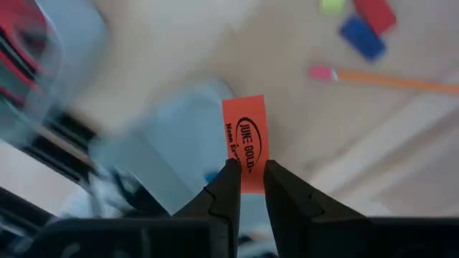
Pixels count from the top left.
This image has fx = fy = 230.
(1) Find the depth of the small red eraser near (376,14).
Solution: 21.4 cm
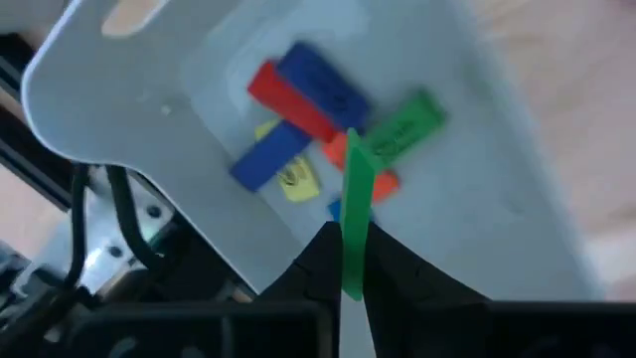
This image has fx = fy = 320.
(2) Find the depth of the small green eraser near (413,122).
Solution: 16.3 cm
